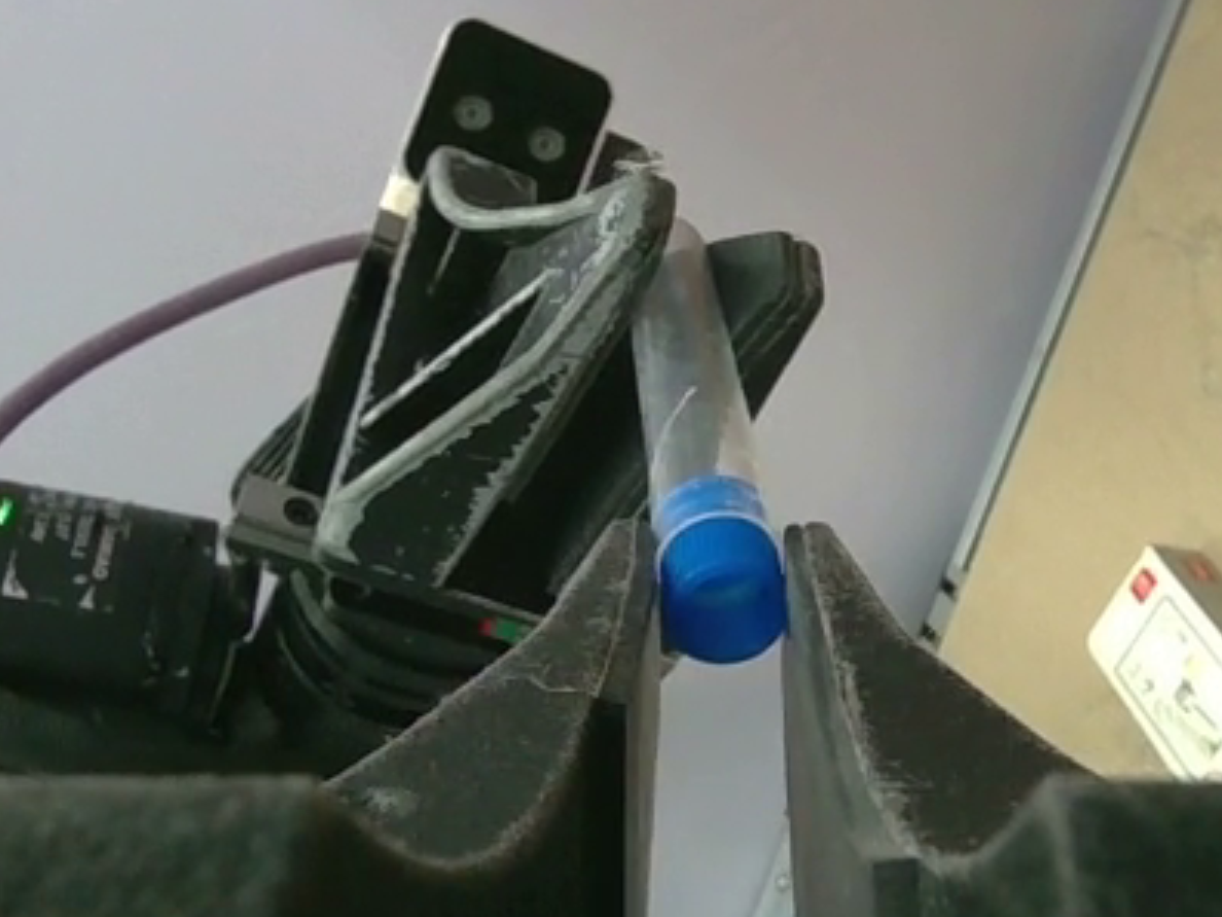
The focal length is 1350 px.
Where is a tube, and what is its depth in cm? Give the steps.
Location: (698, 406)
Edges: (645, 448), (755, 436)
Apparent size = √((755 − 645)² + (448 − 436)²) = 111 px
Real size ≈ 1.2 cm
Distance from the camera = focal length × real size ÷ apparent size = 1350 × 1.2 ÷ 111 = 14.6 cm
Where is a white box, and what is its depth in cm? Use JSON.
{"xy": [1220, 668], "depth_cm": 49.2}
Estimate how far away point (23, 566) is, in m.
0.26
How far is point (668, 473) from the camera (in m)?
0.15
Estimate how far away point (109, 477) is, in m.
0.61
